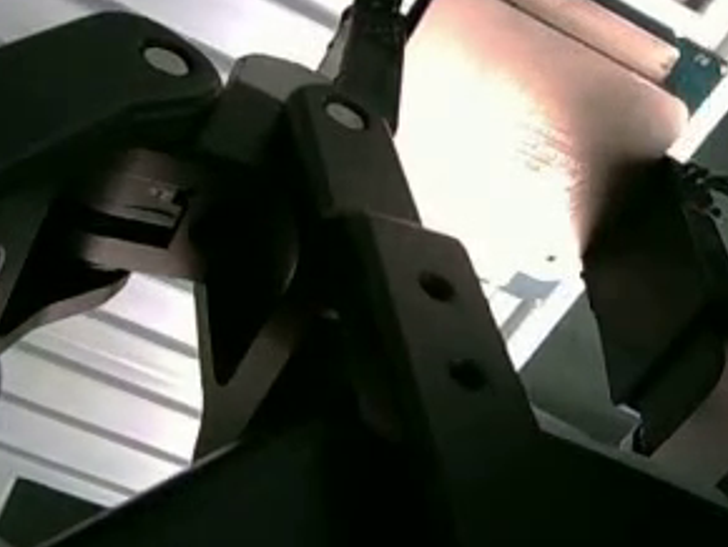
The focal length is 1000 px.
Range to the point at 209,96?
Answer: Approx. 105 millimetres
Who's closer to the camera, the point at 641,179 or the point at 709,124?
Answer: The point at 641,179
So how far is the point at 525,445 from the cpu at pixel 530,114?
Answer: Approx. 75 millimetres
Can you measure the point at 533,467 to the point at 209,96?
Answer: Approx. 54 millimetres
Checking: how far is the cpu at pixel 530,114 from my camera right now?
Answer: Approx. 140 millimetres
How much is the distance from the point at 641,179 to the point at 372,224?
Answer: Approx. 70 millimetres
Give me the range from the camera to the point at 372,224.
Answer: Approx. 90 millimetres
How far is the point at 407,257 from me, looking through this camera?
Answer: Approx. 88 millimetres
